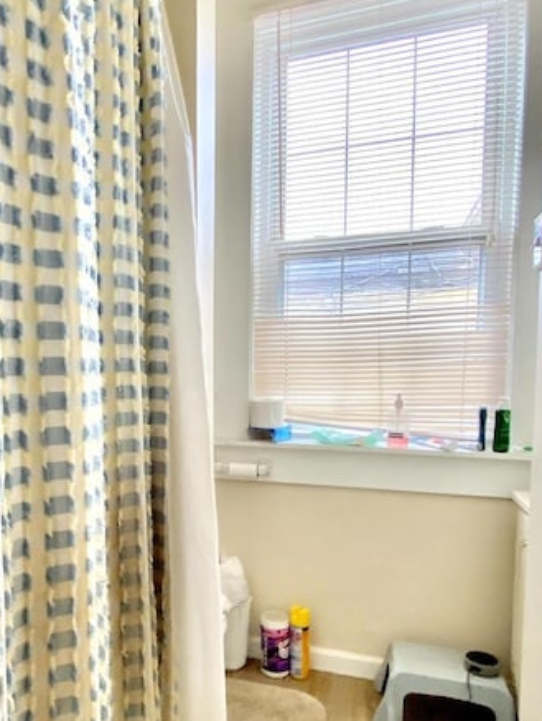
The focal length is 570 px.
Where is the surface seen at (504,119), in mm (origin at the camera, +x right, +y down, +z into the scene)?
(715, -750, 2080)

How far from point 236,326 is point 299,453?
1.77 ft

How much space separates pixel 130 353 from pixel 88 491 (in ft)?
0.94

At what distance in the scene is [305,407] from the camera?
219 centimetres

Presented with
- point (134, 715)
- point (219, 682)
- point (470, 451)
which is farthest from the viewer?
point (470, 451)

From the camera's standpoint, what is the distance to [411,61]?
2145 mm

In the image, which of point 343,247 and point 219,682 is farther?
point 343,247

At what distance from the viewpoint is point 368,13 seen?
2.17 metres

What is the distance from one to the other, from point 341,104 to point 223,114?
1.41 ft

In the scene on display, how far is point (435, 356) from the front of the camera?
2.09m

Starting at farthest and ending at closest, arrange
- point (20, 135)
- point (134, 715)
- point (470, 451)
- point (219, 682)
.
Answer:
1. point (470, 451)
2. point (219, 682)
3. point (134, 715)
4. point (20, 135)

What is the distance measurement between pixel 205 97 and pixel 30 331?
83cm

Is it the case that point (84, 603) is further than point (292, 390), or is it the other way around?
point (292, 390)

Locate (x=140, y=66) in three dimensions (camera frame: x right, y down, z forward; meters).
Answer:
(-0.25, -0.54, 1.10)

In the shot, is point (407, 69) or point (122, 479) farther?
point (407, 69)

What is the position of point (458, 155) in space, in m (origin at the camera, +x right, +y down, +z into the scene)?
(0.59, -0.66, 2.11)

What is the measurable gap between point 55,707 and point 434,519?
1.52m

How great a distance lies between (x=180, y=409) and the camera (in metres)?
1.11

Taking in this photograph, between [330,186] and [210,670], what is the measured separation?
66.3 inches

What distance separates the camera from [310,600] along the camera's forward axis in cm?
210

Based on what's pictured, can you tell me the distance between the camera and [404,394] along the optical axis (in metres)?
2.11

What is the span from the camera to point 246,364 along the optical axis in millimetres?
2232

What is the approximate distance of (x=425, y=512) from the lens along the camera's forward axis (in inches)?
79.5
